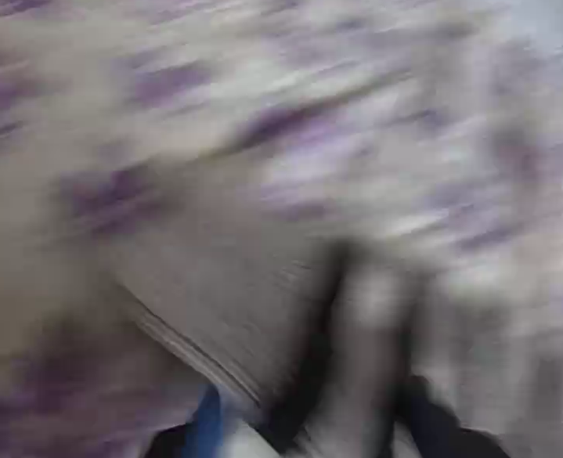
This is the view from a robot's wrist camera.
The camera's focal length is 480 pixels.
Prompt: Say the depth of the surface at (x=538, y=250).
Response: about 216 millimeters

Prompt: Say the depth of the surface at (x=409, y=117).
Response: about 263 millimeters

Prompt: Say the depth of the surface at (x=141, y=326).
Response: about 137 millimeters

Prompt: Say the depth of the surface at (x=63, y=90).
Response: about 193 millimeters

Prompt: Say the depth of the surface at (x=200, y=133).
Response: about 201 millimeters

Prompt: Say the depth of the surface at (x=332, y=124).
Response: about 235 millimeters

